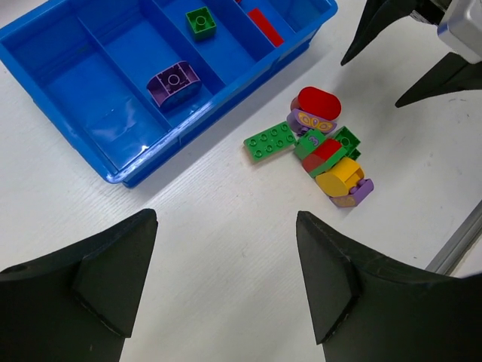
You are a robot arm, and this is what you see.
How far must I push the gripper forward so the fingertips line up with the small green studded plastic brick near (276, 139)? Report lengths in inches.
8.2
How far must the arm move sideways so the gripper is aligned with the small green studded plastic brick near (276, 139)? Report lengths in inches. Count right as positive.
+2.3
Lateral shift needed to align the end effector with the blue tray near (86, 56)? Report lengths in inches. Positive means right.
-7.6
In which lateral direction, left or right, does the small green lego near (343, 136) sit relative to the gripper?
right
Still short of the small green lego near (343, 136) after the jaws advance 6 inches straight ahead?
yes
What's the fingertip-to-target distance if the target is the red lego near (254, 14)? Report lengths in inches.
13.9
